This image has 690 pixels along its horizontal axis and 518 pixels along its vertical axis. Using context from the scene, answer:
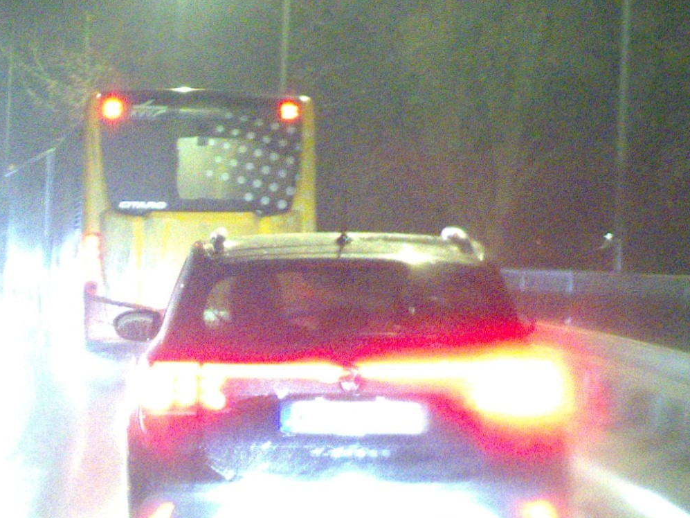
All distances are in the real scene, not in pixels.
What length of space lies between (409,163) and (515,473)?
3.72 feet

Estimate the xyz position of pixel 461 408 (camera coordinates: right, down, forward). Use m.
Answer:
(0.41, 0.52, 8.27)

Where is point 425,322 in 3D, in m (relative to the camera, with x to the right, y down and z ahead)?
(0.28, 0.22, 8.28)

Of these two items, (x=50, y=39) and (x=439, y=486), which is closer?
(x=439, y=486)

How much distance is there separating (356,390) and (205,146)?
657 inches

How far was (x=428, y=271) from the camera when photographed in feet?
27.4

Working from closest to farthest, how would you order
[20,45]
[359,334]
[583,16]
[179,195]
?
1. [359,334]
2. [179,195]
3. [583,16]
4. [20,45]

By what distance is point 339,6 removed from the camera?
45.1 metres

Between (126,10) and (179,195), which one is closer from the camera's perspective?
(179,195)

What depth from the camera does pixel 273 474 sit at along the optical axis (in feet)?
26.8

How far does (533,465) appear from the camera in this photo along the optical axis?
8278 mm

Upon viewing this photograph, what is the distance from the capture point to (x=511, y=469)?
8.27m

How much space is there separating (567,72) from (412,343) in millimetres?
31678

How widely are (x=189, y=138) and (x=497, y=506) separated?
661 inches

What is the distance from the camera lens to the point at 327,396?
8240 mm

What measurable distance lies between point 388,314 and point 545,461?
75 cm

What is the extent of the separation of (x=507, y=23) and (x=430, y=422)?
31229 millimetres

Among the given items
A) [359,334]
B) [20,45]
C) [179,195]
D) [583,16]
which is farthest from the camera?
[20,45]

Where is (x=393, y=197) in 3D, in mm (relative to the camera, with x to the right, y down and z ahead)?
(168, -212, 8179)

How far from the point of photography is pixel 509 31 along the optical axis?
39.3 metres

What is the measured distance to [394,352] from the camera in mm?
8231

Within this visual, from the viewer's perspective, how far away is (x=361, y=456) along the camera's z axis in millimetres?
8220
